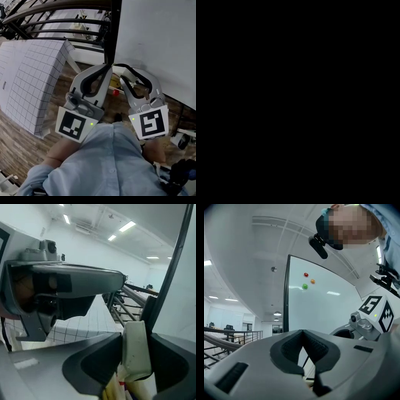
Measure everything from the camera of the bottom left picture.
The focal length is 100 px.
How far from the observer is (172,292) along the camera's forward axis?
0.436 ft

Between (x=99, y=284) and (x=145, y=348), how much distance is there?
8.2 cm

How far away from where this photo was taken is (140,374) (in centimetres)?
8.2

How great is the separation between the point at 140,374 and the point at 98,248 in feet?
18.245

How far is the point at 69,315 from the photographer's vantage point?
0.554ft

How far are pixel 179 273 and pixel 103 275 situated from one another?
0.128 meters

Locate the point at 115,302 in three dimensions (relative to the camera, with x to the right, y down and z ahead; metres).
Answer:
(0.278, 0.014, 1.609)

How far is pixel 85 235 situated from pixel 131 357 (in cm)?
589.1

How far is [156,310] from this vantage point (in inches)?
6.67

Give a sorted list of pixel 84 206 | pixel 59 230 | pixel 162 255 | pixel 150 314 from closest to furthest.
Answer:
pixel 150 314, pixel 84 206, pixel 162 255, pixel 59 230

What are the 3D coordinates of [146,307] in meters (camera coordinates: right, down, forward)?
(0.097, 0.013, 0.187)

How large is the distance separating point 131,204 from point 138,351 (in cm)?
199.0

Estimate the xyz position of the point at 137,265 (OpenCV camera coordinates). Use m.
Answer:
(2.007, -1.933, 4.757)

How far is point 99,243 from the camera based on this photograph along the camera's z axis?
4.787m

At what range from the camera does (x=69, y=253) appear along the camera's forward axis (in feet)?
16.974

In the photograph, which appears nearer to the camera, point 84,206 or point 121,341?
point 121,341

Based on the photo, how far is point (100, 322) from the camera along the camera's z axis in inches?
31.91

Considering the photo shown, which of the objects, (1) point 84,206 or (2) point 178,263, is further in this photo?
(1) point 84,206

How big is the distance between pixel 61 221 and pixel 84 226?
148.5 centimetres

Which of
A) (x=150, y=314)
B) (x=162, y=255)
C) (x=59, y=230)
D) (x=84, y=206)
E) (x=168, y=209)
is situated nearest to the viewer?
(x=150, y=314)

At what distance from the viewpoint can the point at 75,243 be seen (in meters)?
4.964

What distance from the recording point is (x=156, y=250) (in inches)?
156.12
